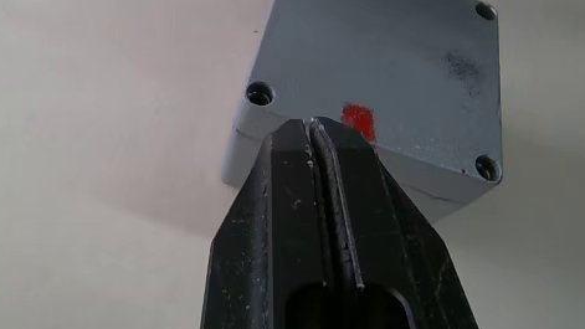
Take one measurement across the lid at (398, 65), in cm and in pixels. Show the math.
Physical span ≈ 7.5 cm
Endpoints: (268, 22), (499, 99)
Span in the image = sqrt((499 - 268)^2 + (99 - 22)^2) = 243 px
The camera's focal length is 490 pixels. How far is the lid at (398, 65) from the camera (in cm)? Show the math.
Distance from the camera = focal length * physical span / span in the image = 490 * 7.5 / 243 = 15.1 cm
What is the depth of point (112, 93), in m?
0.189
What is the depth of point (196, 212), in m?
0.170
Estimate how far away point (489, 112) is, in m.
0.148
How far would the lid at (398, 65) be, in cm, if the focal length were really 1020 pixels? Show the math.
Distance from the camera = focal length * physical span / span in the image = 1020 * 7.5 / 243 = 31.5 cm
